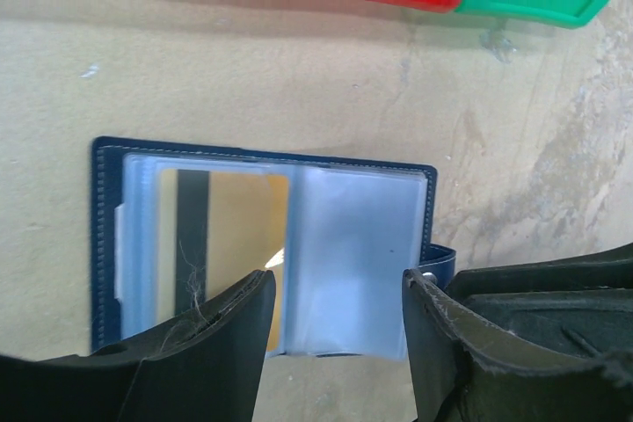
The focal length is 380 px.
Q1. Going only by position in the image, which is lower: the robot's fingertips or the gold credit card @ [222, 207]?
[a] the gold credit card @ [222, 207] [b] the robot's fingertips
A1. b

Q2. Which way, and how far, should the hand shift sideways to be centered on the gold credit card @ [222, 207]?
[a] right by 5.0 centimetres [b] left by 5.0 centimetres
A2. b

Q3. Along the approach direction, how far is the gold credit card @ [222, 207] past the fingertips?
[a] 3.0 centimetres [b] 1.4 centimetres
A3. a

